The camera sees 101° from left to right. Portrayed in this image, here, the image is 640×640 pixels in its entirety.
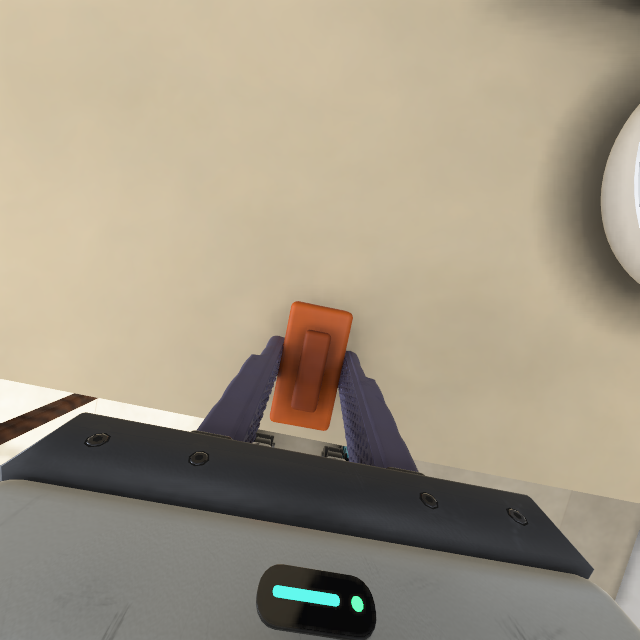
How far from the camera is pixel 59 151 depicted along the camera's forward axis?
0.735ft

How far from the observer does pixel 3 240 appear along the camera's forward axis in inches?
9.01

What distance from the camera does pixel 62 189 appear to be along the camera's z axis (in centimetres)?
22.7

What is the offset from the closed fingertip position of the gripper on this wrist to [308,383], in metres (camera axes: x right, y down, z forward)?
(-0.001, 0.013, -0.029)

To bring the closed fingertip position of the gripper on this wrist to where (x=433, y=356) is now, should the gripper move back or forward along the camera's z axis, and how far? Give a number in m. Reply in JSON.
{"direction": "forward", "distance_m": 0.046}

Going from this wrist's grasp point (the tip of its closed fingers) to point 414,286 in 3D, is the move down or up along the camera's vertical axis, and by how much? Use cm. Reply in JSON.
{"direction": "up", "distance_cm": 6.1}

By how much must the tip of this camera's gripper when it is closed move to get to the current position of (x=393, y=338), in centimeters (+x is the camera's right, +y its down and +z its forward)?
(7.6, -1.2, 4.3)

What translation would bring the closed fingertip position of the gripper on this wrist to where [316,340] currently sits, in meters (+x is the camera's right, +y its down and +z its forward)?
(0.004, -0.016, -0.032)

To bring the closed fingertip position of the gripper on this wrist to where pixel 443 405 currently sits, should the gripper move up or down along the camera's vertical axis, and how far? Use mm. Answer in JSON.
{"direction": "down", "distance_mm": 54}

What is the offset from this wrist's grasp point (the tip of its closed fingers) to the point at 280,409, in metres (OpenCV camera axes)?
(-0.022, 0.035, -0.018)

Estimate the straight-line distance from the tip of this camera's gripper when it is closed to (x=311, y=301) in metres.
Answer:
0.060

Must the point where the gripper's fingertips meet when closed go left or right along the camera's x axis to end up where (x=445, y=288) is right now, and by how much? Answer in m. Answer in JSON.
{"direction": "right", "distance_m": 0.125}

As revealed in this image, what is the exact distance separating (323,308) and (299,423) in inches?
3.35

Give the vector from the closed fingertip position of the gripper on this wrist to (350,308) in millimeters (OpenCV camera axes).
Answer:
(35, -40, 39)

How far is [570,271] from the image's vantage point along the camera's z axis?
0.817 ft

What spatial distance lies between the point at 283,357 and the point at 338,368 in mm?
40

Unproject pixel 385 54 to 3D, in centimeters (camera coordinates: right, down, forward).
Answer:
(5.7, -23.0, 22.6)

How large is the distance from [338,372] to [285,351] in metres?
0.041

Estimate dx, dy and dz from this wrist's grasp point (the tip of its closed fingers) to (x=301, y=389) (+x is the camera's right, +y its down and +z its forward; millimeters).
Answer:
(-6, 17, -29)

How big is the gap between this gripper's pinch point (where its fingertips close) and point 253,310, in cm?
7.6
